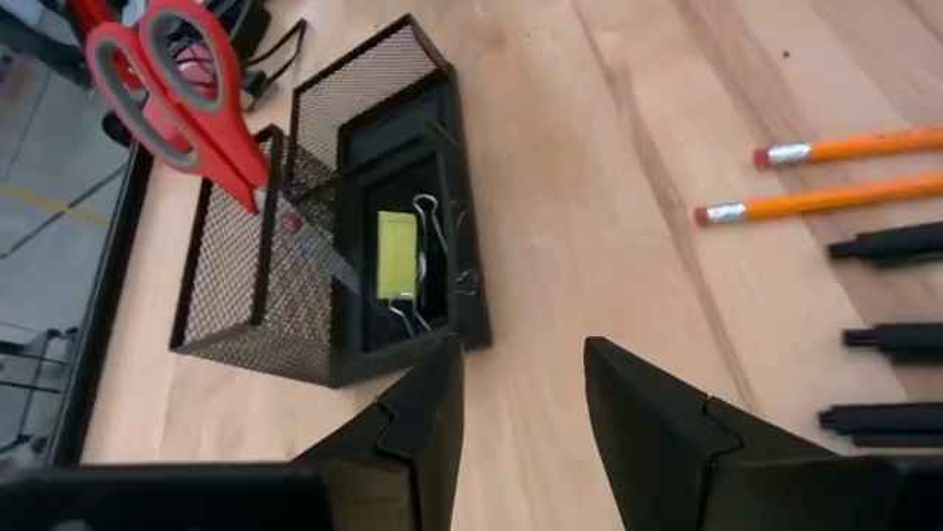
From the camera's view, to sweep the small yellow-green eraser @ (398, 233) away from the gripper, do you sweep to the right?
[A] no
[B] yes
A
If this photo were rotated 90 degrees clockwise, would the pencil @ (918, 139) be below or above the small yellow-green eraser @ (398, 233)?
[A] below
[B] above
A
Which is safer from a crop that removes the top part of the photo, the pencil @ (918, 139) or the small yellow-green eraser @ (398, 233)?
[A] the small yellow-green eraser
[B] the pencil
A
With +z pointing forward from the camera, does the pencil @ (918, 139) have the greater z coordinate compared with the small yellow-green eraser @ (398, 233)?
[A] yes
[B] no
B
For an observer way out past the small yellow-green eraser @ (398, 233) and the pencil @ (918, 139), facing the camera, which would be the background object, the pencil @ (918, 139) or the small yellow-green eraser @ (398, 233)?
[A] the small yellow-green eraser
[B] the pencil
B
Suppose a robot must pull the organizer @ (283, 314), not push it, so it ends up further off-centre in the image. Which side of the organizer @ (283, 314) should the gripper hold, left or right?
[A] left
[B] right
A
